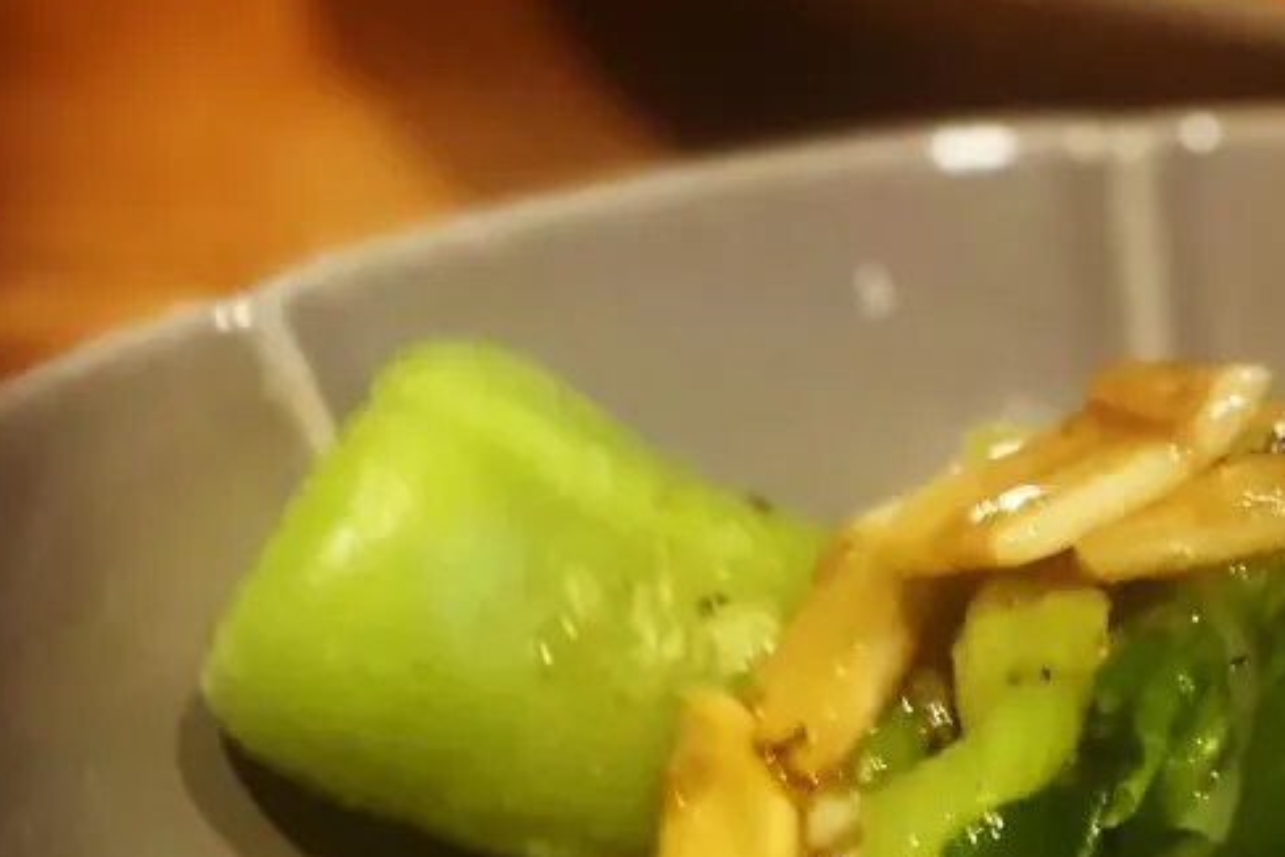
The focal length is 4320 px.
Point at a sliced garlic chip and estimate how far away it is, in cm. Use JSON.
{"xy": [1075, 473], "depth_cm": 27.8}
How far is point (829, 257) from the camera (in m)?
0.337
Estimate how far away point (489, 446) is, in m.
0.289
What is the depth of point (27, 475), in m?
0.291
